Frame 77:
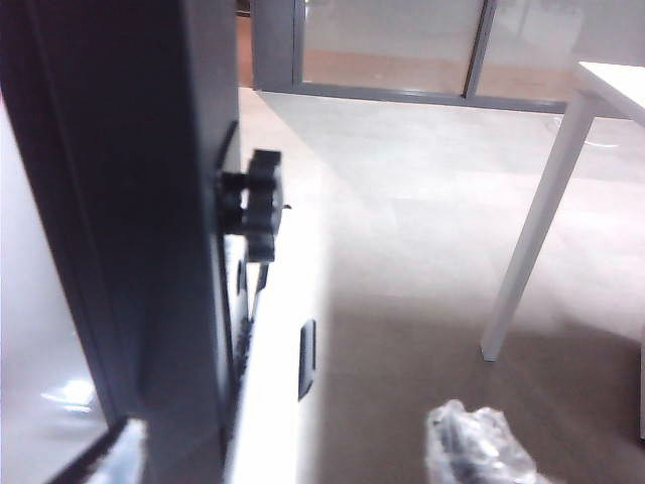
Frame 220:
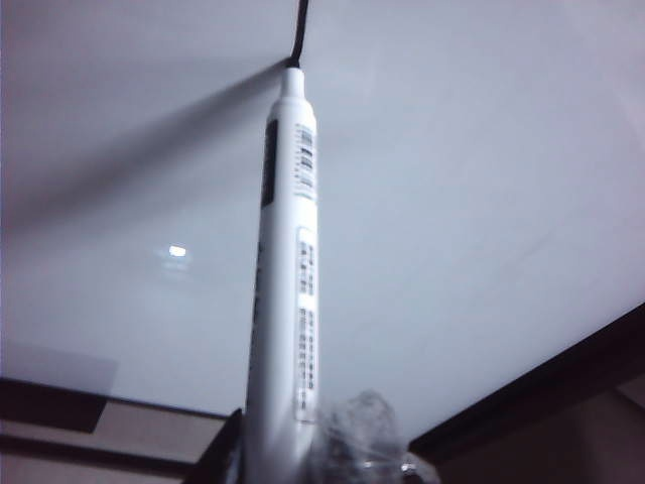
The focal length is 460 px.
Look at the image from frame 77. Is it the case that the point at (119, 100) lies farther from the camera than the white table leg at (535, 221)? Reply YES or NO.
NO
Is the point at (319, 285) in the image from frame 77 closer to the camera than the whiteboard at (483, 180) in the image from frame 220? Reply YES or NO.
NO
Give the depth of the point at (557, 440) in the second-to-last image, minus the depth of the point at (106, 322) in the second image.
0.747 meters
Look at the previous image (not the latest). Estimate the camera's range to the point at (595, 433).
Around 1.083 meters
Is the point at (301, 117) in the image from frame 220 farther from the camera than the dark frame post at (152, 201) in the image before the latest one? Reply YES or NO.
YES
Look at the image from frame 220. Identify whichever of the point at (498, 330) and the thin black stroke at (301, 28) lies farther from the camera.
The point at (498, 330)
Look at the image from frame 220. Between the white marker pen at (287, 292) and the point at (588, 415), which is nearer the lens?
The white marker pen at (287, 292)
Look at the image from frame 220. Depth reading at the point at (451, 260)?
Around 0.221 meters
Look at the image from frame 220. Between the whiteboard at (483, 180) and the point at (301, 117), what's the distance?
Around 0.090 meters
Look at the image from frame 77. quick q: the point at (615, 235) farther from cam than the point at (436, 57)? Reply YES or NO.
NO
